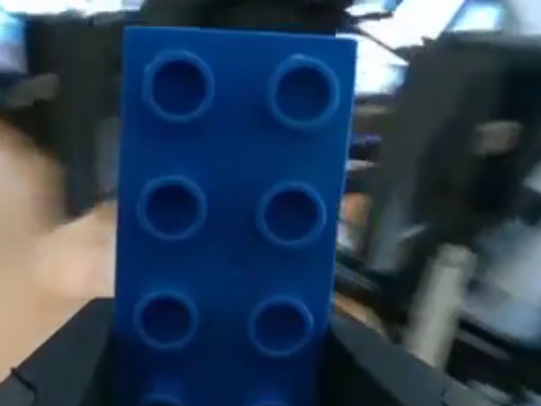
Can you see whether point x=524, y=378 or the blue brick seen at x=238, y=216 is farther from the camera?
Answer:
point x=524, y=378
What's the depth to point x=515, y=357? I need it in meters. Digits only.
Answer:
0.821
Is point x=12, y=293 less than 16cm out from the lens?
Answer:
No
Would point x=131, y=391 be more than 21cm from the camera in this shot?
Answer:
No
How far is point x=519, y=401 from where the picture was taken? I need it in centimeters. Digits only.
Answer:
83.5
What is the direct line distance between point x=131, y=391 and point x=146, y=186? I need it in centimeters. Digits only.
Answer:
3.1
